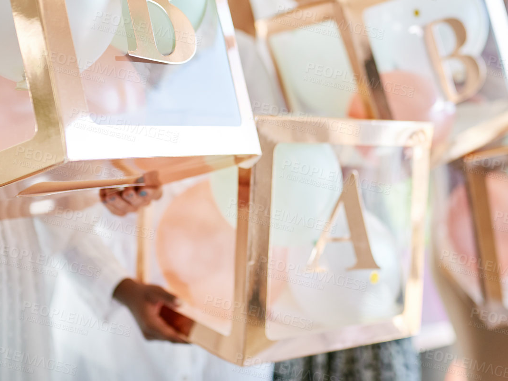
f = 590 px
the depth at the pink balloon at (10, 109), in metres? It's roughly 0.601 m from the lens.
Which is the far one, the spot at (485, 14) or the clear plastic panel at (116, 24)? The spot at (485, 14) is further away.
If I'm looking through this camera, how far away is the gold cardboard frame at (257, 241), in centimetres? It's 82.8 cm away.
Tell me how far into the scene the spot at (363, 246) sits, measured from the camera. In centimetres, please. The depth is 88.9 cm.
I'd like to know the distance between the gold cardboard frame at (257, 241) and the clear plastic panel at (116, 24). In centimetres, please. Just about 36.2 cm.
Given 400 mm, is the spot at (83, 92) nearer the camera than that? no
